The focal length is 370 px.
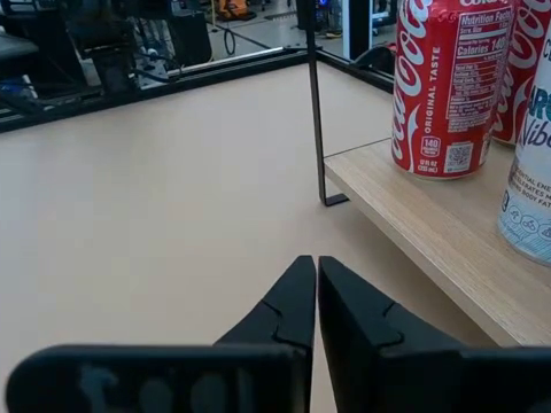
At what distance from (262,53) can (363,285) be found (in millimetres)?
739

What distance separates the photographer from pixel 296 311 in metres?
0.070

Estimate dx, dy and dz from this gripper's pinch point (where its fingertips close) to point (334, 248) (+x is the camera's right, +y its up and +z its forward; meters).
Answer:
(0.031, -0.012, 0.165)

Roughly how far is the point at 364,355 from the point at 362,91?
0.545 metres

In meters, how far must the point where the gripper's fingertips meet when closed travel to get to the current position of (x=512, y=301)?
0.111

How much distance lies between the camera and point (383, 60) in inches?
24.01

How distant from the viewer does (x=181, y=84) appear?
0.662 metres

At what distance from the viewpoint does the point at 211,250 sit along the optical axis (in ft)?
0.957

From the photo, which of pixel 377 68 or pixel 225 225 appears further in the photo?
pixel 377 68

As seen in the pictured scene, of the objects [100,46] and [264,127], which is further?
[100,46]

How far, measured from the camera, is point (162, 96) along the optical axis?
650 millimetres

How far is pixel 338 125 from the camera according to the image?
0.466m

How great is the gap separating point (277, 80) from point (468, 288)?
545 mm

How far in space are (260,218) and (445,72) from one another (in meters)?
0.178

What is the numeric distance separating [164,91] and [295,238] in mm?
479

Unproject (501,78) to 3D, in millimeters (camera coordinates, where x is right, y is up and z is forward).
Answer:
(138, 78, 224)

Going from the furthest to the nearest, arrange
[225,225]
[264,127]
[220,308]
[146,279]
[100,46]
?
[100,46]
[264,127]
[225,225]
[146,279]
[220,308]

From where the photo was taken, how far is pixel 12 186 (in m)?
0.438

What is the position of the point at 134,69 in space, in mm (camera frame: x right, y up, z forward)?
(-243, 237, 646)

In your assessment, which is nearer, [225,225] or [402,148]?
[402,148]

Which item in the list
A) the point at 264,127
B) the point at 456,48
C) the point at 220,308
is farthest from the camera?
the point at 264,127

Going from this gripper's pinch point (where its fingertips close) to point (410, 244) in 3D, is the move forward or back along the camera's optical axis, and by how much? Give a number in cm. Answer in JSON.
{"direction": "forward", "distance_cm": 10.2}

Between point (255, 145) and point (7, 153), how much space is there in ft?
1.183

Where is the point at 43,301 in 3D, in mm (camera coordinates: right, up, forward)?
(-168, -69, 269)

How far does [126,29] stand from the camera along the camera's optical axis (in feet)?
1.954

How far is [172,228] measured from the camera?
0.324 meters

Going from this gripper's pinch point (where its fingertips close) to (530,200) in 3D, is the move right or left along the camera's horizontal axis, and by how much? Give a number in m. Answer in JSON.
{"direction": "right", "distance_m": 0.113}
